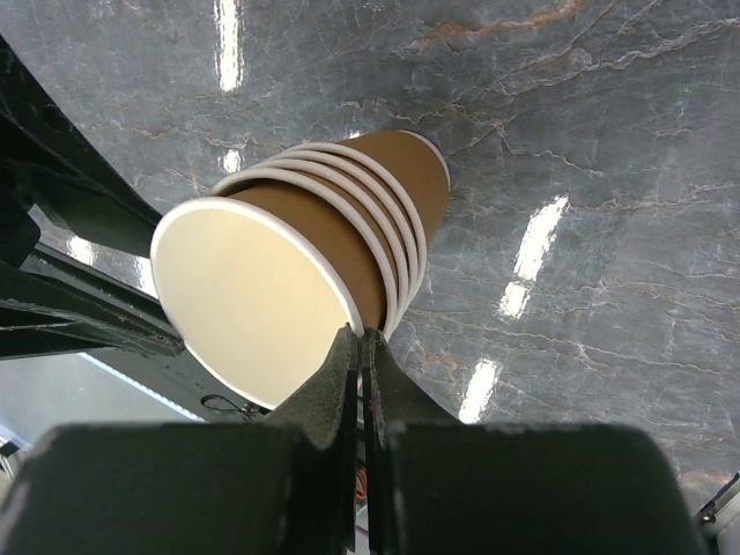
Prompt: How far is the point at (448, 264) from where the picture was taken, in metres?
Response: From the viewpoint of this photo, the point at (448, 264) is 0.289 m away.

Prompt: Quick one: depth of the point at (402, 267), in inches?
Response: The distance between the lens and the point at (402, 267) is 6.4 in.

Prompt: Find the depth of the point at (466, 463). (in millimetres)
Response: Seen from the camera, the point at (466, 463) lies at a depth of 33 mm.

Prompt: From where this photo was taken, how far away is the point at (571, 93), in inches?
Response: The point at (571, 93) has a depth from the camera of 8.6 in.

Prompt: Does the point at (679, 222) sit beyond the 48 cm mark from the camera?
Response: no

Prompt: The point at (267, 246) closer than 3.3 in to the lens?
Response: no

